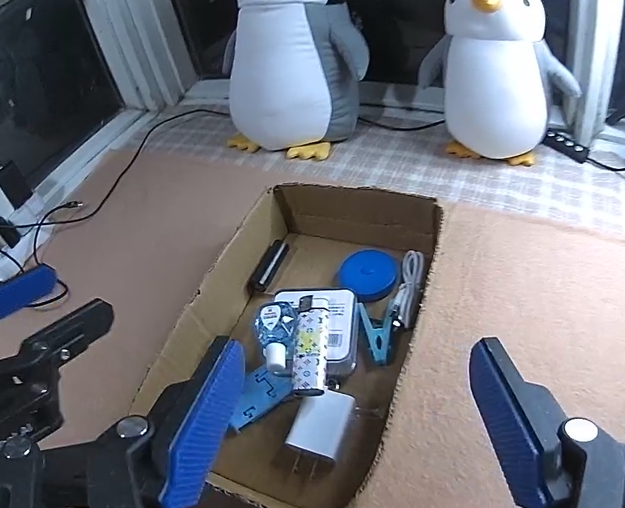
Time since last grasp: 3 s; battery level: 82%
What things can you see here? I can see two plush penguins, an open cardboard box of small items such as a white plug adapter, a blue disc, a blue clip and a coiled white cable, plus some black cables and black and blue gripper parts.
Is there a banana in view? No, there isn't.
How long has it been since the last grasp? 3 s
Is the surface at <80, 153> at less than 90 cm from the camera? Yes.
Where along the depth axis is the cardboard box at pixel <373, 421>, counting from the camera? Report lengths in cm. About 28.4 cm.
What distance separates the surface at <95, 252> from the camera? Report lengths in cm. About 49.8 cm.
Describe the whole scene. An open cardboard box holding a jumble of small items sits on a brown surface, with gripper fingers padded in blue on either side of it. Behind it, two plush penguins stand on a checked cloth in front of dark windows with white frames. Black cables run along the left side and behind the penguins.
Where along the depth axis is the surface at <540, 339>, counting from the camera? Report lengths in cm. About 29.7 cm.
